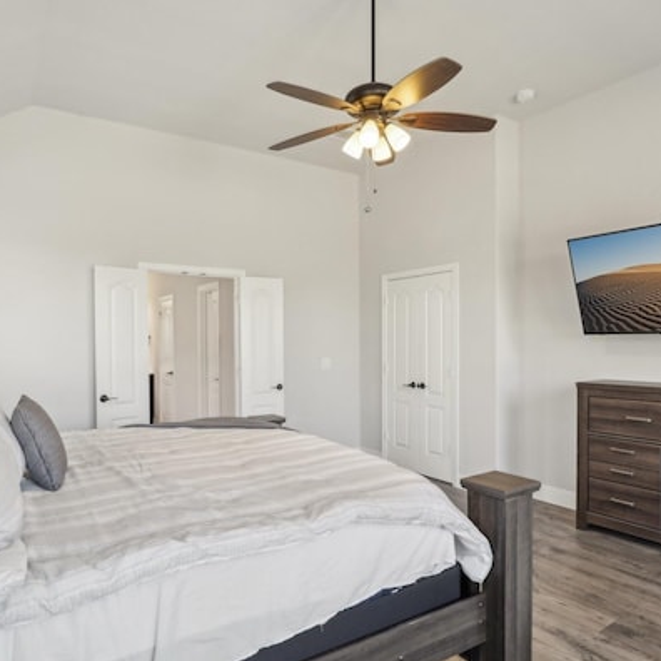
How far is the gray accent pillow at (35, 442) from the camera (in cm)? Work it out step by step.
Edge pixels: (25, 394), (54, 491)
Actual size: about 36.4 cm
Apparent size = sqrt((54 - 25)^2 + (491 - 394)^2) = 101 px
Focal length: about 530 px
Depth = focal length * actual size / apparent size = 530 * 36.4 / 101 = 191.0 cm
